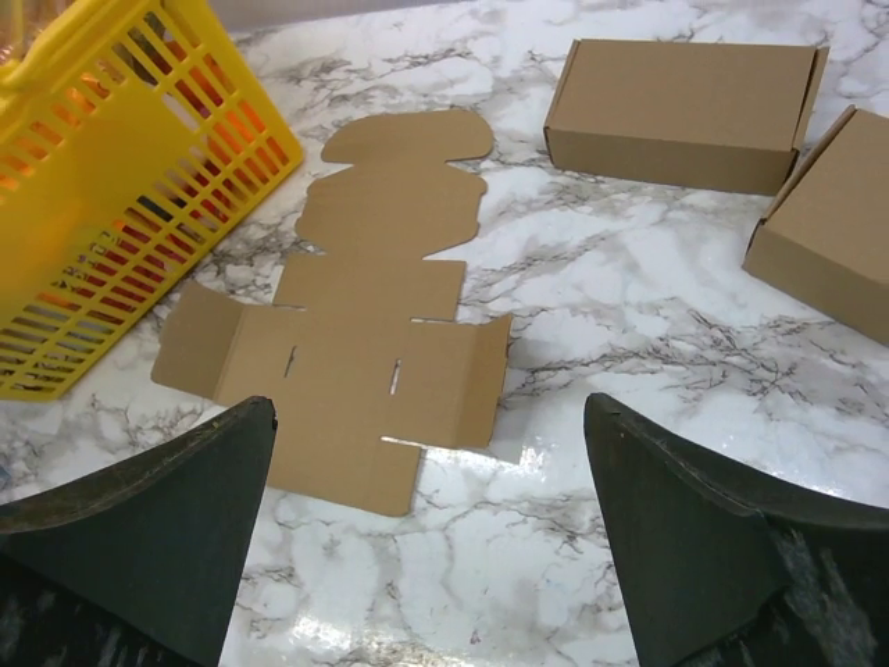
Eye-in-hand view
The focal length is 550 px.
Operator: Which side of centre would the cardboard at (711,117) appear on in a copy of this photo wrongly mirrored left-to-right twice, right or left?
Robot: right
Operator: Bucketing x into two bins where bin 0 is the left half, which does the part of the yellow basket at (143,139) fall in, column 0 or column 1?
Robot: column 0
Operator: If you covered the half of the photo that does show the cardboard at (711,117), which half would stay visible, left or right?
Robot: left
